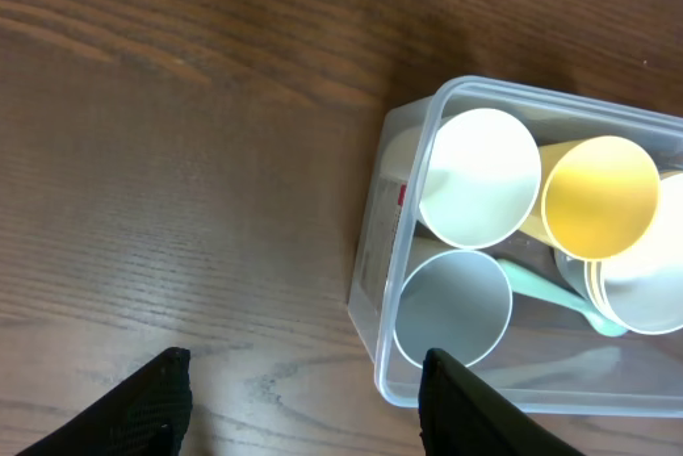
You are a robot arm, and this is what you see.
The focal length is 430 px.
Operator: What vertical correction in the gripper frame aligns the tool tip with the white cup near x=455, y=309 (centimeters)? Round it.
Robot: down by 11
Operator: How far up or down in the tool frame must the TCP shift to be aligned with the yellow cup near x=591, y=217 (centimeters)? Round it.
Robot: down by 5
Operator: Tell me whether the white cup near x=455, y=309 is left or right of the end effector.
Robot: right
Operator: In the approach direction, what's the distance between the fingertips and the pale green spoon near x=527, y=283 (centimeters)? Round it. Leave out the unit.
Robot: 22
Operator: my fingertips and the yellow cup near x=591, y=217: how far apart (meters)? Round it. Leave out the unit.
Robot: 0.27
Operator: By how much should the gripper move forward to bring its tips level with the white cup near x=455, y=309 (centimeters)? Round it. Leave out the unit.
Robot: 16
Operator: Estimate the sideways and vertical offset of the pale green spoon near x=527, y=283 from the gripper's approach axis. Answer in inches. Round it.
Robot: right by 7 and down by 5
